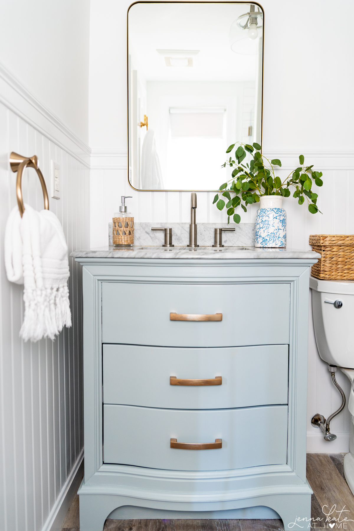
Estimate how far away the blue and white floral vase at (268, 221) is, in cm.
131.8
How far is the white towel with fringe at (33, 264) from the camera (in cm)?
70.5
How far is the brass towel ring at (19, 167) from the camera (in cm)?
76.1
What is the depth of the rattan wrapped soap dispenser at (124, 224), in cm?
133.2
